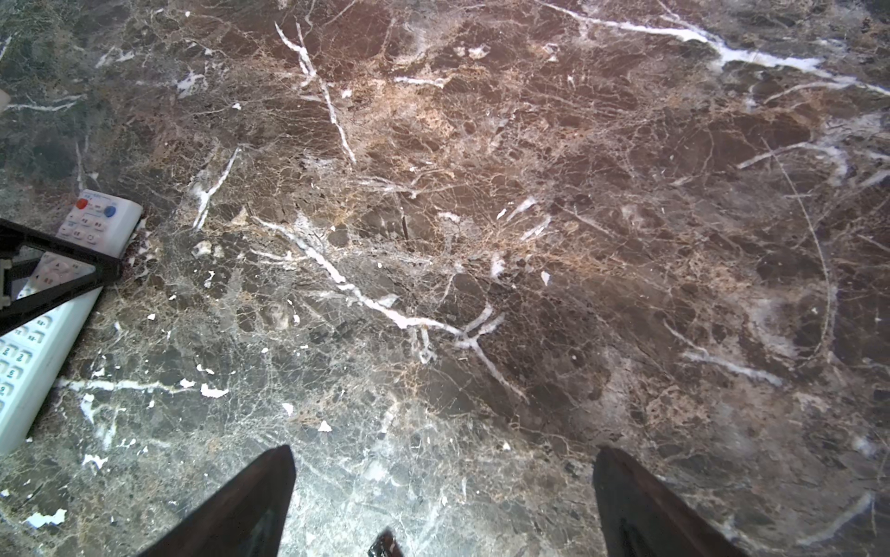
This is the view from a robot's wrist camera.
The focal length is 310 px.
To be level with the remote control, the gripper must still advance 185 millimeters.
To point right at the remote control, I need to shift 269 millimeters to the left and 20 millimeters up.
